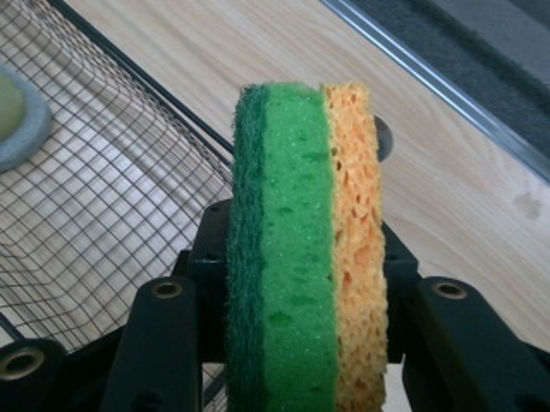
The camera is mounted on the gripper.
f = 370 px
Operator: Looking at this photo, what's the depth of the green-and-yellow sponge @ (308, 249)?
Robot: 2.6 in
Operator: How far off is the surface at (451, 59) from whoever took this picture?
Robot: 45.1 in
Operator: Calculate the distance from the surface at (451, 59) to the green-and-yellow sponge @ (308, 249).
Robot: 50.4 in
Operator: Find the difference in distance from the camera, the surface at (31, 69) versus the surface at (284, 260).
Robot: 9.0 in
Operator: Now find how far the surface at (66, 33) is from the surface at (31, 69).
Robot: 1.7 in
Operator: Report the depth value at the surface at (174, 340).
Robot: 2.3 in
